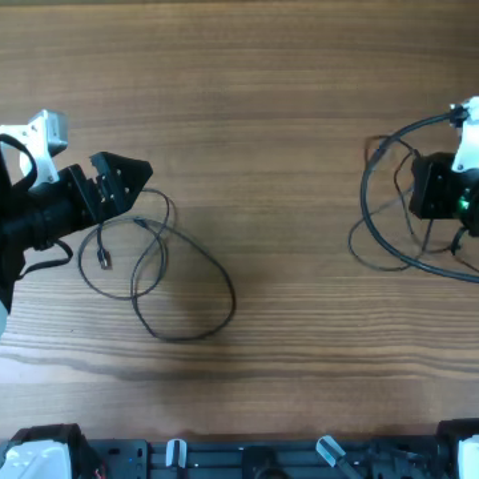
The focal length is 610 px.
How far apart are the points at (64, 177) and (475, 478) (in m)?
0.534
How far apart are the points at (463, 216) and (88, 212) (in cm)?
38.4
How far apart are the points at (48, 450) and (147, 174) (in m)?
0.317
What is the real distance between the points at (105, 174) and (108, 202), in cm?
3.1
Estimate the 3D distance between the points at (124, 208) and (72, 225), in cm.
6.4
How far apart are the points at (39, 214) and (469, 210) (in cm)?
43.0
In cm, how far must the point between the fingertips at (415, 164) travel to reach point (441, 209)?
10.3
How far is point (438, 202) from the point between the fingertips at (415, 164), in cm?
10.3
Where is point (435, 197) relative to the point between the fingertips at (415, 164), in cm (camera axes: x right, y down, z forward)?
-0.7, 4.7, -9.3
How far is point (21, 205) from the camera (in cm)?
60.3
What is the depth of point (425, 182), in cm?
63.8
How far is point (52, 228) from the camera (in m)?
0.624
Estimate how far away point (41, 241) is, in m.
0.626
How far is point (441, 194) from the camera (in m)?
0.648
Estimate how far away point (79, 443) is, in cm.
70.2
